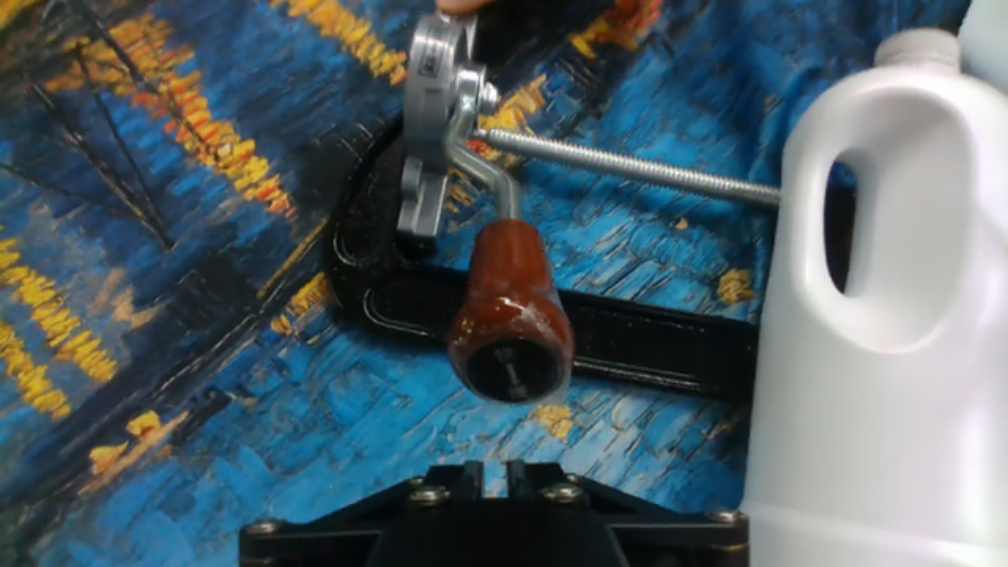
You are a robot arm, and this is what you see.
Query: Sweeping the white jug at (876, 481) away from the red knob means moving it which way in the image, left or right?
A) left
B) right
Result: B)
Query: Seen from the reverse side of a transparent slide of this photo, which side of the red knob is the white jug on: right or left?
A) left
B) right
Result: A)
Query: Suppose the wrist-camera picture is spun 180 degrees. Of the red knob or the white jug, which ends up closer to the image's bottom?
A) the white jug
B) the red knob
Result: B)
